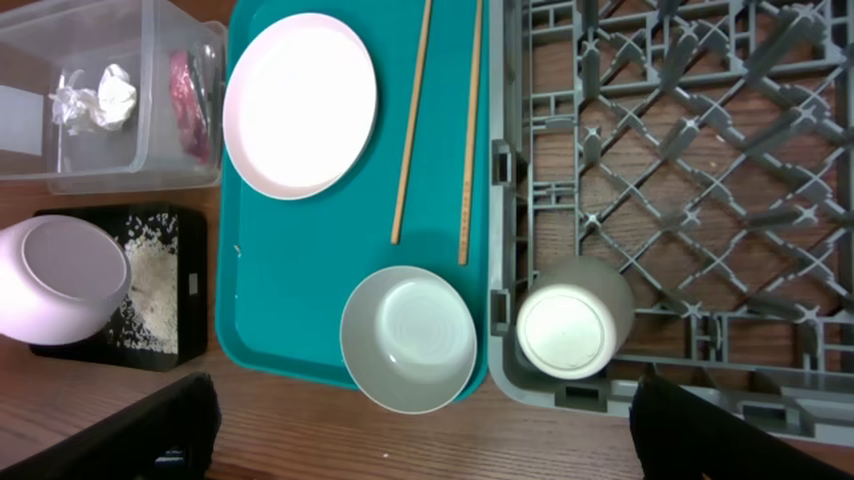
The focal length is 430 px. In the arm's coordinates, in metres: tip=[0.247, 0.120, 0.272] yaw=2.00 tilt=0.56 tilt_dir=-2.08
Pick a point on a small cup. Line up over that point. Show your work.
Small cup: pixel (577, 314)
Where the gripper would land: (524, 302)
Gap right in the picture ≈ 0.029 m
Gap up in the picture ≈ -0.004 m
Picture right, in the arm's axes = (cos(yaw), sin(yaw)) = (cos(2.00), sin(2.00)) = (-0.416, 0.909)
Picture up, in the arm's axes = (-sin(yaw), cos(yaw)) = (-0.909, -0.416)
Move = gap right × picture right + gap up × picture up = 0.029 × (-0.416, 0.909) + (-0.004) × (-0.909, -0.416) = (-0.008, 0.028) m
Goal = tip + move = (0.247, 0.120) + (-0.008, 0.028) = (0.239, 0.148) m
Distance to move = √((-0.008)² + 0.028²) = 0.029 m
Already lined up (within 0.02 m)? 0.029 ≥ 0.02, so no
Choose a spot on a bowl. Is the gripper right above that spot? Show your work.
Bowl: pixel (407, 324)
Where the gripper would land: (524, 302)
Gap right in the picture ≈ -0.117 m
Gap up in the picture ≈ -0.040 m
Picture right, in the arm's axes = (cos(yaw), sin(yaw)) = (cos(2.00), sin(2.00)) = (-0.416, 0.909)
Picture up, in the arm's axes = (-sin(yaw), cos(yaw)) = (-0.909, -0.416)
Move = gap right × picture right + gap up × picture up = -0.117 × (-0.416, 0.909) + (-0.040) × (-0.909, -0.416) = (0.085, -0.090) m
Goal = tip + move = (0.247, 0.120) + (0.085, -0.090) = (0.332, 0.030) m
Distance to move = √(0.085² + (-0.090)²) = 0.124 m
Lined up (within 0.02 m)? 0.124 ≥ 0.02, so no
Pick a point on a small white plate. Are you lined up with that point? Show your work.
Small white plate: pixel (300, 94)
Where the gripper would land: (524, 302)
Gap right in the picture ≈ -0.241 m
Gap up in the picture ≈ 0.187 m
Picture right, in the arm's axes = (cos(yaw), sin(yaw)) = (cos(2.00), sin(2.00)) = (-0.416, 0.909)
Picture up, in the arm's axes = (-sin(yaw), cos(yaw)) = (-0.909, -0.416)
Move = gap right × picture right + gap up × picture up = -0.241 × (-0.416, 0.909) + 0.187 × (-0.909, -0.416) = (-0.070, -0.297) m
Goal = tip + move = (0.247, 0.120) + (-0.070, -0.297) = (0.177, -0.177) m
Distance to move = √((-0.070)² + (-0.297)²) = 0.305 m
Lined up (within 0.02 m)? 0.305 ≥ 0.02, so no
